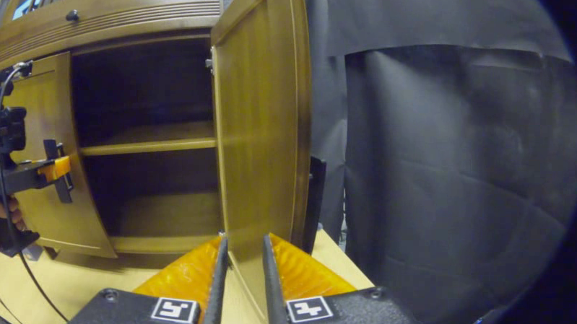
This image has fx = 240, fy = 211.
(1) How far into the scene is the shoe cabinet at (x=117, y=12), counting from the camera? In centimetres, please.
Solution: 23.3 cm.
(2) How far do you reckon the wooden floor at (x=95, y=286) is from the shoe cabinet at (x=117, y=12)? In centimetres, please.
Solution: 70.8 cm.
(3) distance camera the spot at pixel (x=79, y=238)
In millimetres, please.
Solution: 347 mm.
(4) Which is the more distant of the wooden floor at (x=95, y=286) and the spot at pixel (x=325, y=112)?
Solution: The spot at pixel (x=325, y=112).
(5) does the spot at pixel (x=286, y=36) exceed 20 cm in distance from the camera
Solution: No.
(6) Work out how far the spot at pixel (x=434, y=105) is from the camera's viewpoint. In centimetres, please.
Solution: 55.2 cm.
